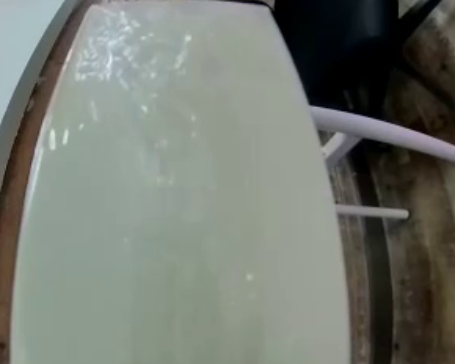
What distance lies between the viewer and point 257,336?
56mm

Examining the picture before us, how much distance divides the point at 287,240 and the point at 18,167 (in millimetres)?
1013

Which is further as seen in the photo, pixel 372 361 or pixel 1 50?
pixel 1 50

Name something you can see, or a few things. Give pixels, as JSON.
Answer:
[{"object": "folder", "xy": [174, 180]}]

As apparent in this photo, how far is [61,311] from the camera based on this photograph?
0.045 meters

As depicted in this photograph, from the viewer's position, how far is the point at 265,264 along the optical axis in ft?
0.215

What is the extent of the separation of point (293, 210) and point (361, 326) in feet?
2.961

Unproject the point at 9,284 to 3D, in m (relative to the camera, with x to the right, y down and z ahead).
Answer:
(-0.695, 0.305, 0.512)

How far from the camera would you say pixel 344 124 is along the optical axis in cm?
33.9

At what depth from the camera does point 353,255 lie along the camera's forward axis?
0.799 m

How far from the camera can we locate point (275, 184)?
7.8 cm

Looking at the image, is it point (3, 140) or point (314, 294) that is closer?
point (314, 294)

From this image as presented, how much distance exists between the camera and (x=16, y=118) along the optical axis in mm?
710

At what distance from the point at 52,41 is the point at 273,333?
4.824 feet

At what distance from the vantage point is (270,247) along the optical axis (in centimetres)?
6.8

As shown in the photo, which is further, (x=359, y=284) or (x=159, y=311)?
(x=359, y=284)

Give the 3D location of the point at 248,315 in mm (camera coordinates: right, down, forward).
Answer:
(7, 36, 58)
